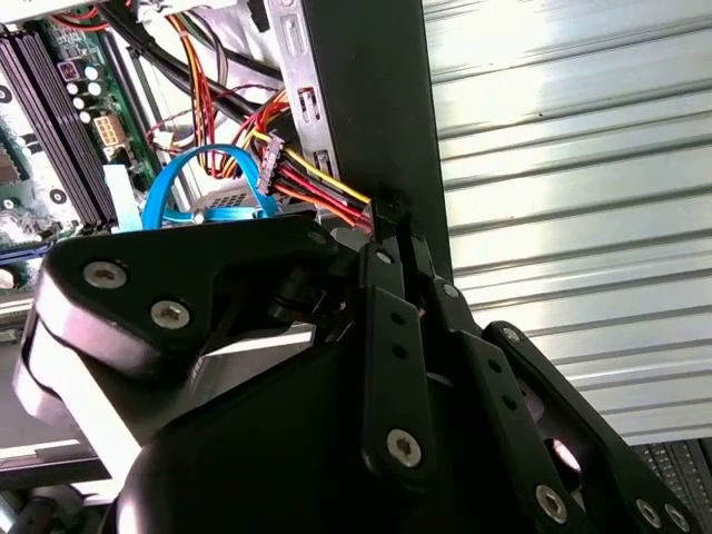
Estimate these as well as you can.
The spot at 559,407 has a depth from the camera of 4.0 inches.
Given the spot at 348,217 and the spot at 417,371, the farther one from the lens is the spot at 348,217.
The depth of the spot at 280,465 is 2.4 inches.
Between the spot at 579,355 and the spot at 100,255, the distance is 17.7 inches.
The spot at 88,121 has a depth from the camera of 11.7 inches.
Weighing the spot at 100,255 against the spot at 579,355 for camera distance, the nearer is the spot at 100,255.
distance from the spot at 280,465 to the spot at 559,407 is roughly 2.8 inches
